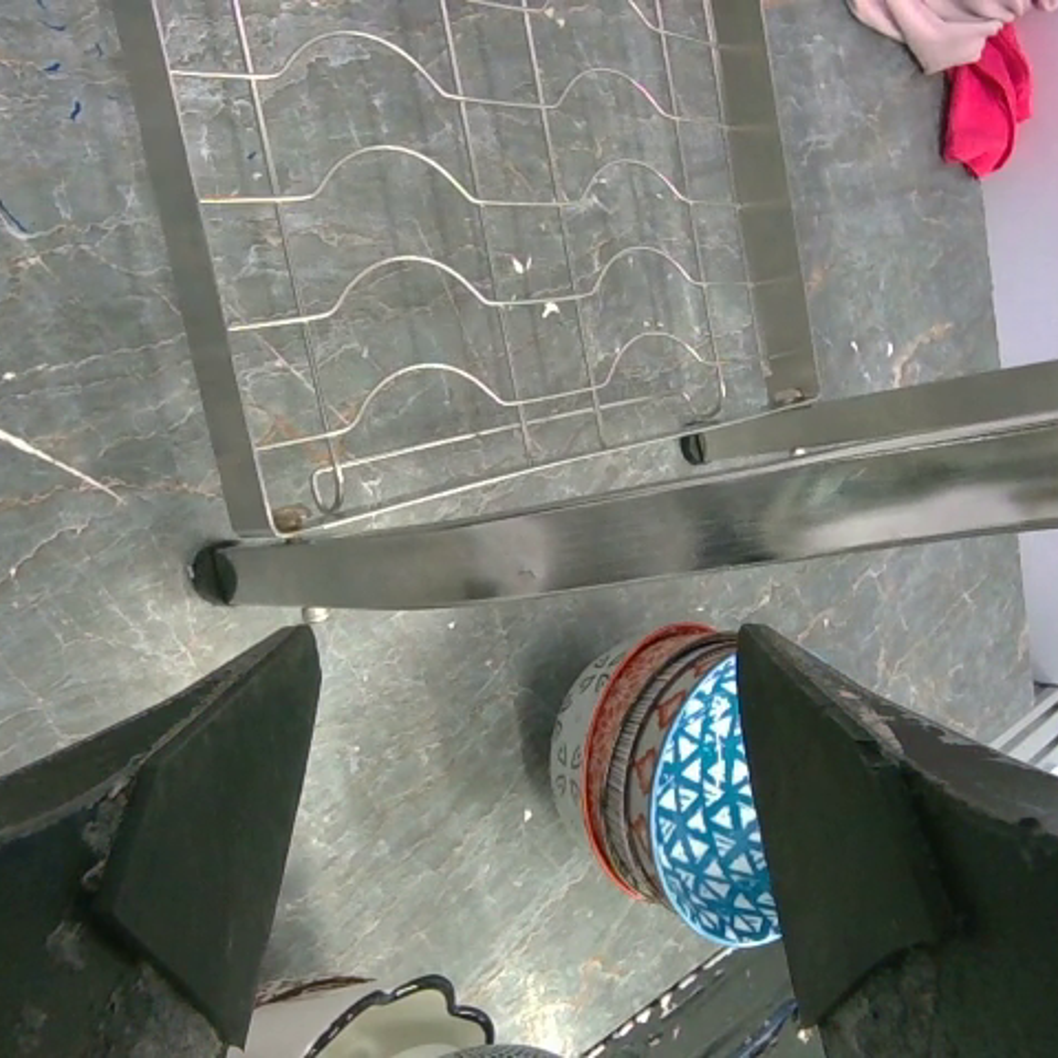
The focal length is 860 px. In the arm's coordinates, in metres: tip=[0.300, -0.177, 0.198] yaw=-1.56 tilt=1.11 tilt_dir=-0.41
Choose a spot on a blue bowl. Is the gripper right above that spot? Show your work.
Blue bowl: at (706, 836)
Going straight down, the gripper lands at: (187, 619)
Offset right in the image ≈ 0.151 m
Offset up in the image ≈ -0.080 m
Image right, in the arm's axes = (cos(yaw), sin(yaw)) = (cos(-1.56), sin(-1.56)) = (0.011, -1.000)
Image up, in the arm's axes = (-sin(yaw), cos(yaw)) = (1.000, 0.011)
Move = offset right * image right + offset up * image up = 0.151 * (0.011, -1.000) + (-0.080) * (1.000, 0.011) = (-0.078, -0.152) m
New position = tip + move = (0.300, -0.177) + (-0.078, -0.152) = (0.222, -0.329) m
Length of the move = sqrt((-0.078)^2 + (-0.152)^2) = 0.171 m
Lined up (within 0.02 m)? 0.171 >= 0.02, so no
